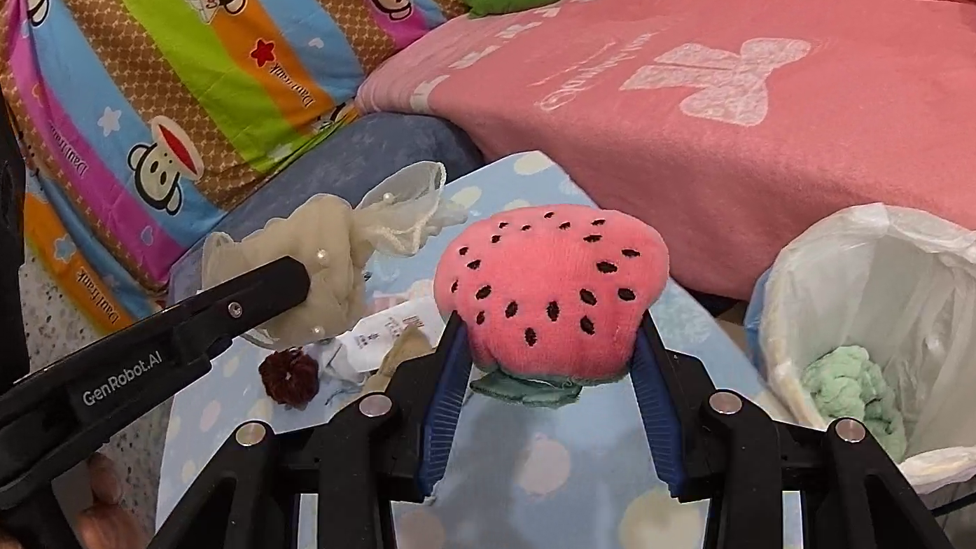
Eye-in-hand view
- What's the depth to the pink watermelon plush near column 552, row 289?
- roughly 108 millimetres
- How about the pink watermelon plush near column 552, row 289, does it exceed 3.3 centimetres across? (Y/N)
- Y
